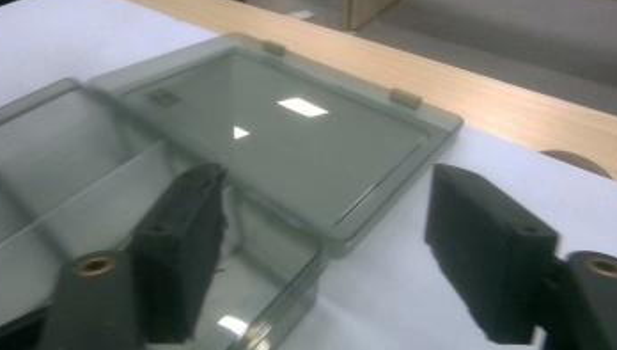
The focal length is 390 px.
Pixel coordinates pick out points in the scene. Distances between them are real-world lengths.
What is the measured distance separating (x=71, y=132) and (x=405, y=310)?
186 mm

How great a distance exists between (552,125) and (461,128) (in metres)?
0.084

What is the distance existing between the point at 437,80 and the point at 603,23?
6.456ft

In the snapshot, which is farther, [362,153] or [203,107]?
[203,107]

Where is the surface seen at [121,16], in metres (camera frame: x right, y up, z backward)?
(-0.191, 0.162, -0.381)

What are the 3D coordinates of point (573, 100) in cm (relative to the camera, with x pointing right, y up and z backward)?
(92.0, 26.0, -136.6)

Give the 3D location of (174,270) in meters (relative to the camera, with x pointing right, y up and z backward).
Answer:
(-0.023, -0.016, -0.065)

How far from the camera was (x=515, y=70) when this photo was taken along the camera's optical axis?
1.509 metres

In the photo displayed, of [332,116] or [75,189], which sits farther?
[332,116]

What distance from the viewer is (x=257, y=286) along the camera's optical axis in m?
0.176

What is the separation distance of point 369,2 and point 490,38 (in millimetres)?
544

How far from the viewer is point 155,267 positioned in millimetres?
66

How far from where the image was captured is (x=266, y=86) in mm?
287

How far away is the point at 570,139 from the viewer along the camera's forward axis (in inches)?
10.70

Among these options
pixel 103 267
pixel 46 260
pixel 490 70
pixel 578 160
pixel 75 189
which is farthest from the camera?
pixel 490 70

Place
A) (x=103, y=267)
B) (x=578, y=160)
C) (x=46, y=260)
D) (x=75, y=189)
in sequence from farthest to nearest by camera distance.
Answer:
(x=578, y=160) → (x=75, y=189) → (x=46, y=260) → (x=103, y=267)

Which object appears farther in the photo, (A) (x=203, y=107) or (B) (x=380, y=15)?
(B) (x=380, y=15)

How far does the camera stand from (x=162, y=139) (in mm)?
187

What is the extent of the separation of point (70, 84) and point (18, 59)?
16.0cm

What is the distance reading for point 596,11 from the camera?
1836 mm

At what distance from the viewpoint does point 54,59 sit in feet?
1.066

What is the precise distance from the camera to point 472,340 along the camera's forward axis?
16.2 cm

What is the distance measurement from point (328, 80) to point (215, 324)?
0.191 metres
